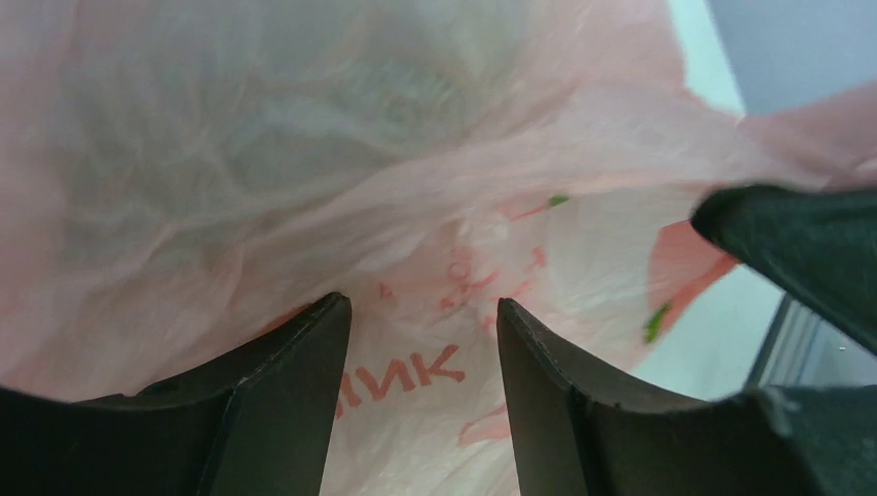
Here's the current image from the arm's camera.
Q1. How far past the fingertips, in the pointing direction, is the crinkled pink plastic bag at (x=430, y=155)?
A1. 67 millimeters

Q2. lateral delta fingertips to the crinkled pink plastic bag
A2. 2 millimeters to the right

